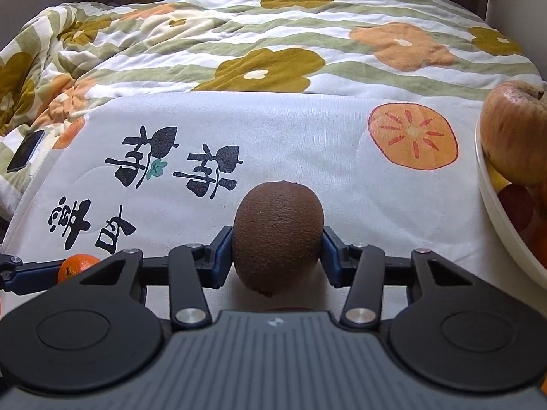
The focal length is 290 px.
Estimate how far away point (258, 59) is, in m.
0.640
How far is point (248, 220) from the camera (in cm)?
12.7
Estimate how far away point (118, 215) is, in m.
0.195
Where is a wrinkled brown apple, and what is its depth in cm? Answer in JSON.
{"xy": [510, 134], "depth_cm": 12.4}
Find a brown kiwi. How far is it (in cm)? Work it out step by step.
Location: (280, 218)
Endpoints: (233, 233), (320, 243)
Apparent span = sqrt((320 - 233)^2 + (243 - 233)^2) = 88 px
Real span: about 3.9 cm
Distance = focal length * real span / apparent span = 290 * 3.9 / 88 = 12.9 cm
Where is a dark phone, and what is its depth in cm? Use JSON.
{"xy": [28, 146], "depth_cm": 54.8}
